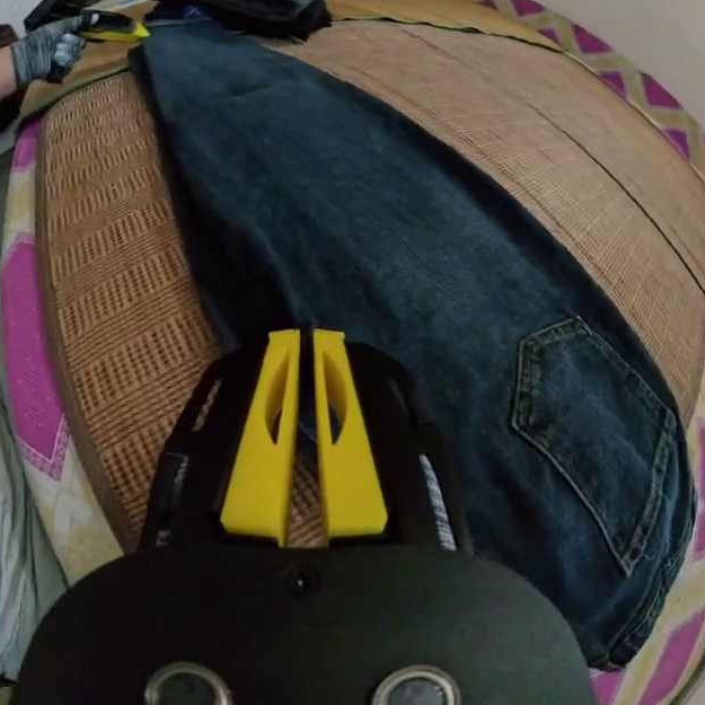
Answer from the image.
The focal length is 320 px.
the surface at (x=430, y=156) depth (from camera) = 0.342 metres.
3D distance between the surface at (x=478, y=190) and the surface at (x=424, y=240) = 0.120 metres.
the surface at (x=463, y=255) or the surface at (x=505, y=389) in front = The surface at (x=505, y=389).
